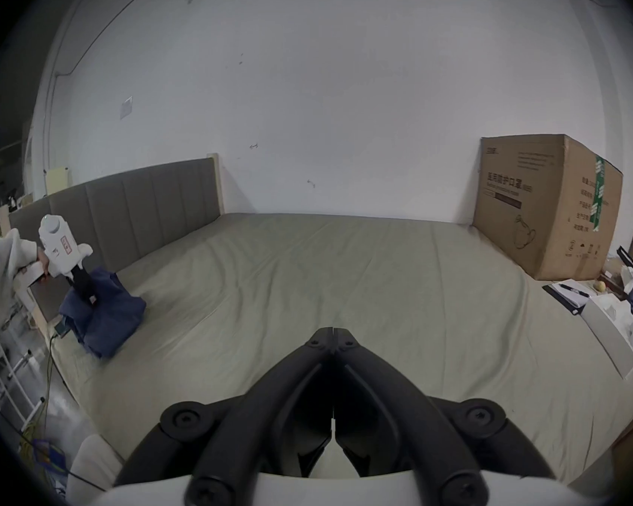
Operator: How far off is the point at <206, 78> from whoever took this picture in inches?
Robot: It's 37 inches away.
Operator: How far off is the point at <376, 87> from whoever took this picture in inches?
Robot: It's 32 inches away.
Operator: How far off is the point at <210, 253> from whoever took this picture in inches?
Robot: It's 28 inches away.
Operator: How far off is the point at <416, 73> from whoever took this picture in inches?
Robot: It's 28 inches away.
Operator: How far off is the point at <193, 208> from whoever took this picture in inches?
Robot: It's 39 inches away.
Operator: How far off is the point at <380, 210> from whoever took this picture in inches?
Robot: It's 43 inches away.
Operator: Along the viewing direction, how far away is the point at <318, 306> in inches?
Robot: Close to 18 inches.
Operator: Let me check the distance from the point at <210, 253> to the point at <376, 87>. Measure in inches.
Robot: It's about 42 inches.
